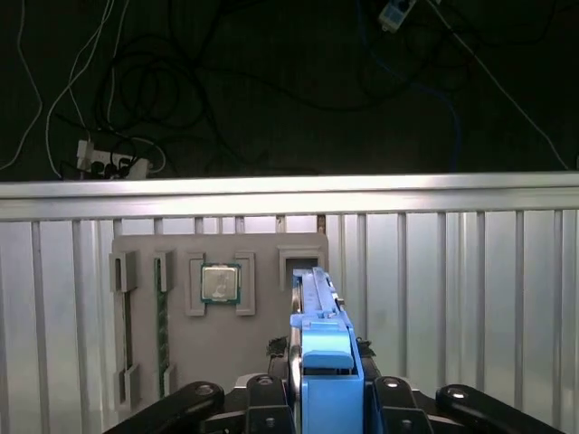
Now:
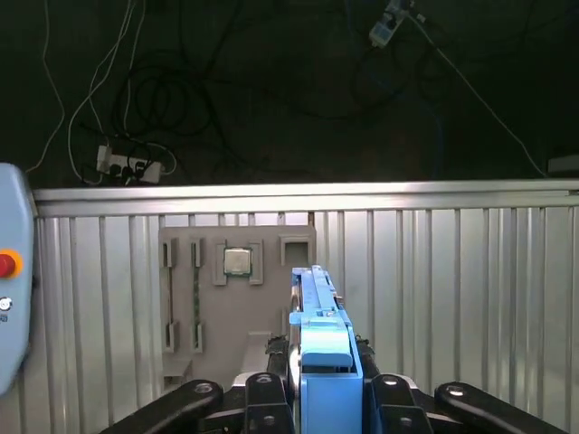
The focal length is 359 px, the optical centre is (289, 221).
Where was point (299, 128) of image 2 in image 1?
[302, 122]
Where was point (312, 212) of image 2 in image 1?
[322, 215]
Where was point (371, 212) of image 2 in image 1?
[401, 214]
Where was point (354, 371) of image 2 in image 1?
on the gripper
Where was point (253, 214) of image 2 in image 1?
[242, 218]
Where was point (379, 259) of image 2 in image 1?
[413, 279]
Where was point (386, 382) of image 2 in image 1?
on the gripper
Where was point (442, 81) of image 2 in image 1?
[460, 70]
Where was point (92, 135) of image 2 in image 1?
[73, 129]
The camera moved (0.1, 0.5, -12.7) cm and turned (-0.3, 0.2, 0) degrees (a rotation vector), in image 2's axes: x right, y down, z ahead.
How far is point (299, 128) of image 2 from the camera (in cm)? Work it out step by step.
Same point in image 1: (302, 122)
Lens distortion: small
With the camera's turn undone = (302, 122) rotated by (0.3, -0.2, 0) degrees = (301, 120)
Disparity in y = 120 − 128 = -8 px, too small to triangulate
Depth ≈ 125.5 cm
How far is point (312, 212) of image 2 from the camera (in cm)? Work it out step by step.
Same point in image 1: (322, 215)
Lens distortion: small
With the camera's turn undone = (322, 215) rotated by (0.3, -0.2, 0) degrees = (321, 213)
Disparity in x = 321 − 312 = 9 px, too small to triangulate
Depth ≈ 47.7 cm
